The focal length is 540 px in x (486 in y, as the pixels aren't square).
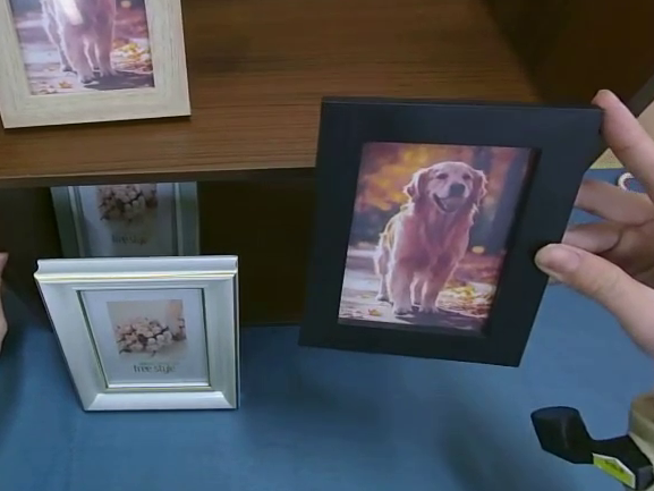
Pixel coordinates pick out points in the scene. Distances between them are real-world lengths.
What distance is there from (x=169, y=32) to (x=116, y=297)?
0.761 feet

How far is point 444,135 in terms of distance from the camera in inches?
10.31

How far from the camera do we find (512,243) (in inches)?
11.52

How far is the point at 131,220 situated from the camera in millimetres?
524

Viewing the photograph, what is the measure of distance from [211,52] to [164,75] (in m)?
0.08

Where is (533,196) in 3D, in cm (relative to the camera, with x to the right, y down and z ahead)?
(9.3, -2.6, 27.7)

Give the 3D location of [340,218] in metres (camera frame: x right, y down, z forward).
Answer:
(0.006, -0.015, 0.274)

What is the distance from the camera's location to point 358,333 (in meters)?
0.32

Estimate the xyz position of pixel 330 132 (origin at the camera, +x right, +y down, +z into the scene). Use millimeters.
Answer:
(1, -58, 254)

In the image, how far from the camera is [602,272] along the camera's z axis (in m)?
0.28

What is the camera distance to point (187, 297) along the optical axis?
0.42 meters

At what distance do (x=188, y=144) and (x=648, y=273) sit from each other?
25.6cm

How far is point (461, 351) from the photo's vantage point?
0.33 metres

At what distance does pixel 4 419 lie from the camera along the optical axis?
48.8cm

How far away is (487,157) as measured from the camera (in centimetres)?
27.1

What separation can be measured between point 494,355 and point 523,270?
0.204ft

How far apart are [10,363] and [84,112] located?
355 millimetres
